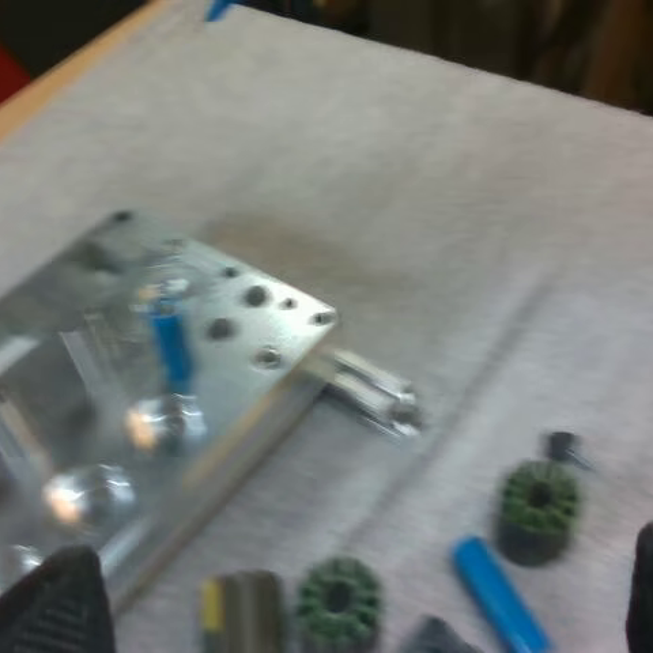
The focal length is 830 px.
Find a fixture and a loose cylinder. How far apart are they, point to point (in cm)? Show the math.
Fixture: pixel (83, 410), depth ≈ 42.2 cm
Loose cylinder: pixel (497, 614), depth ≈ 37.2 cm
Gap across the image ≈ 21.7 cm
Depth gap = 42.2 - 37.2 = 5.0 cm
Total distance = sqrt(gap across the image^2 + depth gap^2) = sqrt(21.7^2 + 5.0^2) = 22.3 cm
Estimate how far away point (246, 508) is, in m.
0.433
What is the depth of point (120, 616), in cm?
40.0
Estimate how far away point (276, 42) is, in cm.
73.3
